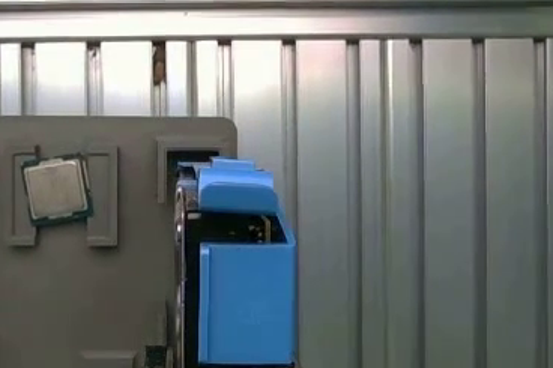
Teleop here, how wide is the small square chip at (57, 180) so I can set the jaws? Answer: 3.5 cm
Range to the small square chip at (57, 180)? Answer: 34.2 cm
